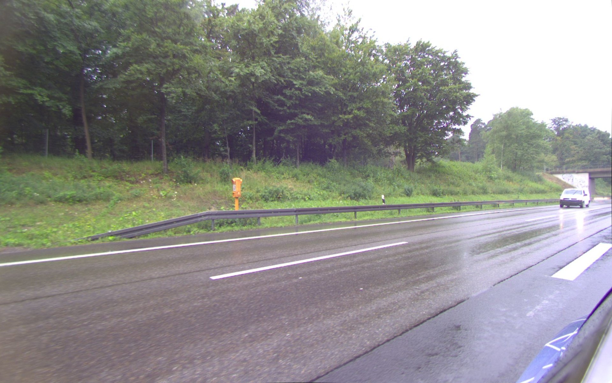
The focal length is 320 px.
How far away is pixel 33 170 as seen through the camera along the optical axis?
524 inches

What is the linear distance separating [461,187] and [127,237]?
3111cm

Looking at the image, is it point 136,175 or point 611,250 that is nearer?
point 611,250

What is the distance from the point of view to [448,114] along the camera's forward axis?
110 feet

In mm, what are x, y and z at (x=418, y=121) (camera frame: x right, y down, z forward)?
(12414, -6777, 33763)

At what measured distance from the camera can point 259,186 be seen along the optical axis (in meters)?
17.7

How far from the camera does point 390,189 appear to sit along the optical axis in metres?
23.9

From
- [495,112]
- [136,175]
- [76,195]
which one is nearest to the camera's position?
[76,195]

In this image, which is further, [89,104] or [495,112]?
[495,112]

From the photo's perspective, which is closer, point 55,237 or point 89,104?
point 55,237

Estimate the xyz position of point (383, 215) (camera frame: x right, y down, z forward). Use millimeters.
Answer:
(4629, 1523, 17877)

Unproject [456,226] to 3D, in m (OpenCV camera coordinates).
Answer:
(6.46, 1.55, 13.18)

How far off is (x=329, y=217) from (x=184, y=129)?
10471 millimetres

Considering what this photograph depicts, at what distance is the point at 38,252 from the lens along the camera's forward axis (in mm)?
7720

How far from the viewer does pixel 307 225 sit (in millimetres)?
14277

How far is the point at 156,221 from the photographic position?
34.9 ft

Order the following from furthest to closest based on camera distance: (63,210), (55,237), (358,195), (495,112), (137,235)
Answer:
(495,112), (358,195), (63,210), (137,235), (55,237)

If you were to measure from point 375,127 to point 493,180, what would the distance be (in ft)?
87.3

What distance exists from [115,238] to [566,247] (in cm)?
1278

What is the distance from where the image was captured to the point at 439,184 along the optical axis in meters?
31.2

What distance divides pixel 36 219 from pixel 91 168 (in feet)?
18.1

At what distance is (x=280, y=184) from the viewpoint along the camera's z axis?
699 inches

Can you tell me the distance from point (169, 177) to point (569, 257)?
15.8 metres
